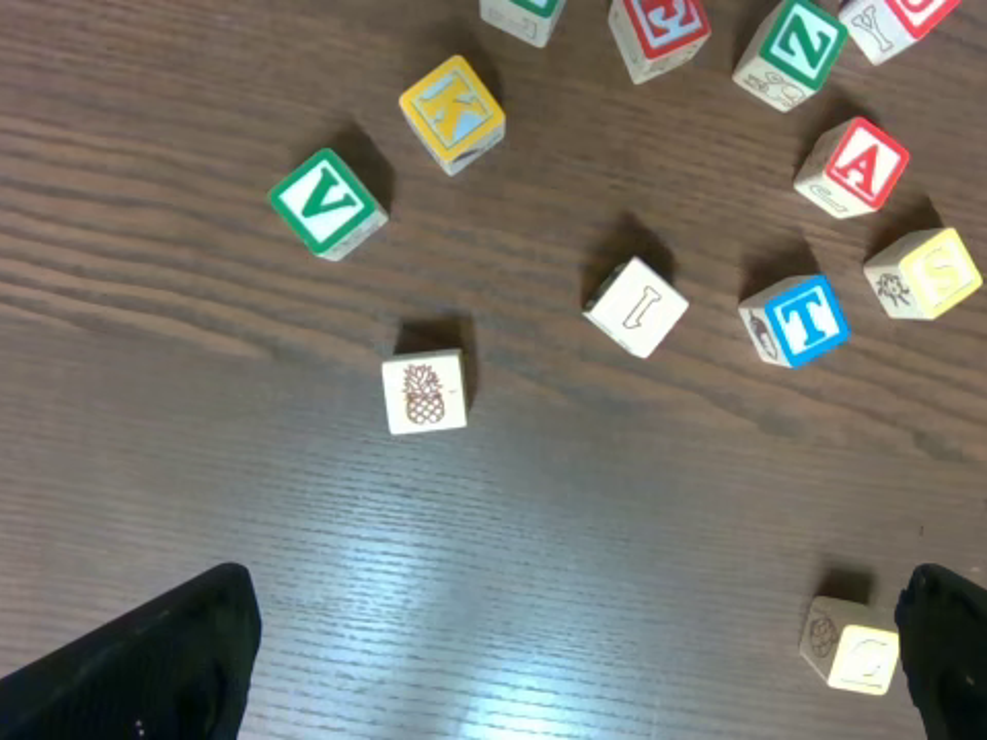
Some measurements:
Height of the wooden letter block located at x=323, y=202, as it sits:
3.1 cm
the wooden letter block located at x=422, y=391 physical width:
3.1 cm
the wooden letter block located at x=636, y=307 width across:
3.2 cm
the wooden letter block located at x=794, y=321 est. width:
3.8 cm
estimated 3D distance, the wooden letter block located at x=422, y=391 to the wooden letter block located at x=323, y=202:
8.1 cm
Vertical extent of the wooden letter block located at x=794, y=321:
3.1 cm
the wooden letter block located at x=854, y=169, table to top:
3.0 cm
